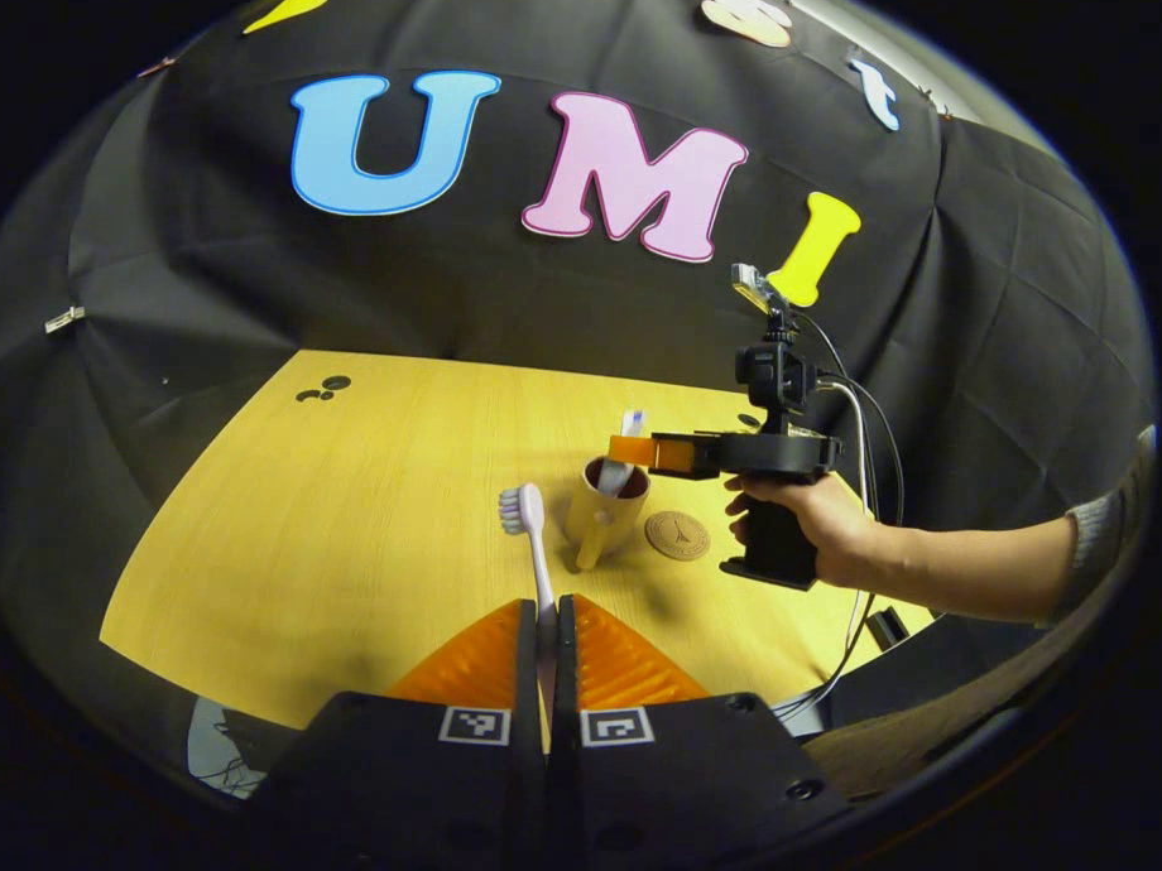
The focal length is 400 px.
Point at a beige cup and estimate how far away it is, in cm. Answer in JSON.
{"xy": [600, 519], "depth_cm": 36.7}
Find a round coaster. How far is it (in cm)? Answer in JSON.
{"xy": [673, 532], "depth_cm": 47.3}
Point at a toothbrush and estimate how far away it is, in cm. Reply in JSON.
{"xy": [522, 515], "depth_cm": 16.6}
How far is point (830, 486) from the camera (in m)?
0.25
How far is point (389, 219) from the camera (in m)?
0.52
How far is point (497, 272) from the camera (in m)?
0.62
